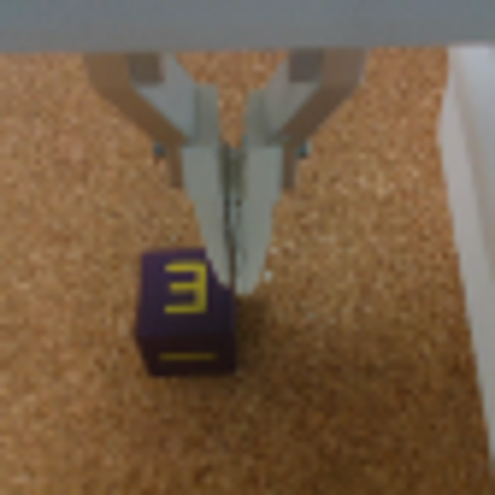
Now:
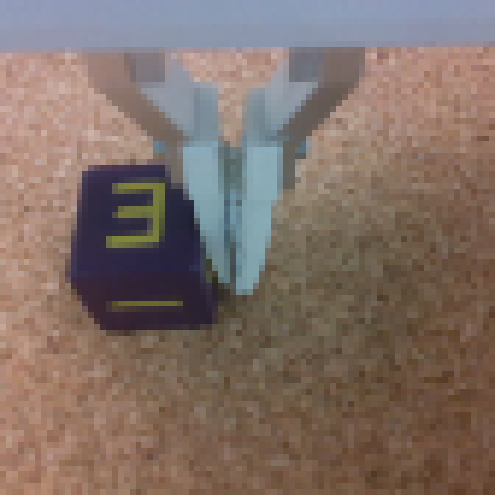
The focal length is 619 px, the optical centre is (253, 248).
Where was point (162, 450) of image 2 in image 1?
out of view
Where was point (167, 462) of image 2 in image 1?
out of view
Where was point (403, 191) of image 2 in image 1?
hidden
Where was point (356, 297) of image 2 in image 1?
[103, 353]
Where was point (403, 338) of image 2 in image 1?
[132, 383]
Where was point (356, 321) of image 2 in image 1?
[99, 371]
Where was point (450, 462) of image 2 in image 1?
[149, 473]
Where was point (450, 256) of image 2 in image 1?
hidden
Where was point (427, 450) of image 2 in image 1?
[134, 466]
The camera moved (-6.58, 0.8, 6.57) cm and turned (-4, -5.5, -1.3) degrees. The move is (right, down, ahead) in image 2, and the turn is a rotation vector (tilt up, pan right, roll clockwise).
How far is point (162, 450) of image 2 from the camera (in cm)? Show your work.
In image 1: out of view, so can't triangulate
Estimated depth ≈ 16.4 cm
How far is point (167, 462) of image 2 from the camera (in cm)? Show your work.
In image 1: out of view, so can't triangulate
Estimated depth ≈ 16.3 cm
